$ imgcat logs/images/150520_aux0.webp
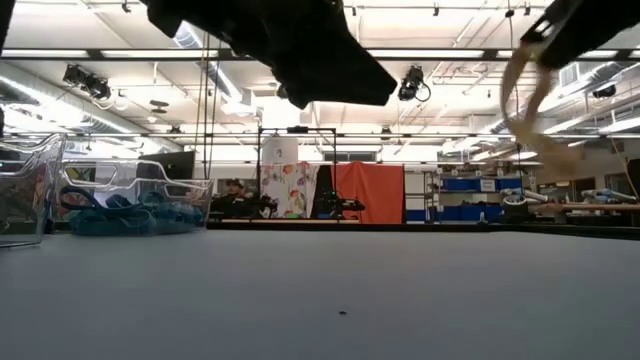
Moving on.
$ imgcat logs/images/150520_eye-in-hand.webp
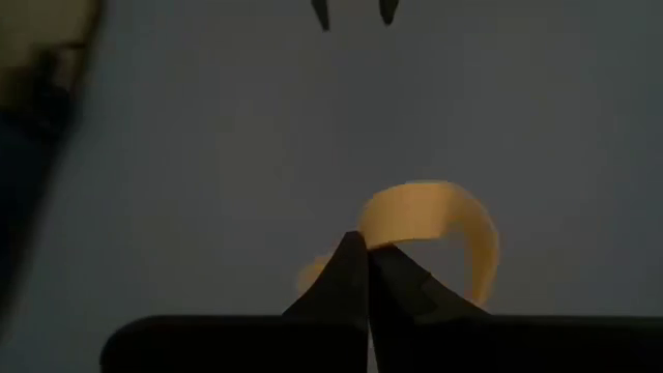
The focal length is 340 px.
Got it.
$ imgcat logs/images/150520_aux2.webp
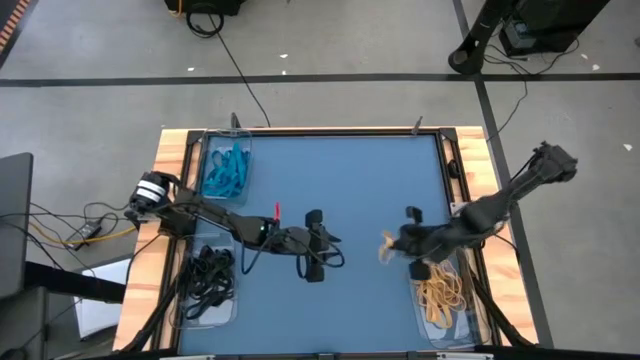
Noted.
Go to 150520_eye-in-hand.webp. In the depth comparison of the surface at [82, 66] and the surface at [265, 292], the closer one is the surface at [265, 292].
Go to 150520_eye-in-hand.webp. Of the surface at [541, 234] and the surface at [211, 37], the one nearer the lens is the surface at [541, 234].
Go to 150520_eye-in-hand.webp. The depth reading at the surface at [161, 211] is 0.276 meters.
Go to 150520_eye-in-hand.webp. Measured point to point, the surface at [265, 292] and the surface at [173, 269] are 0.074 meters apart.
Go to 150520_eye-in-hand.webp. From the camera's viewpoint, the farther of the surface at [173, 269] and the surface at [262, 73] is the surface at [262, 73].
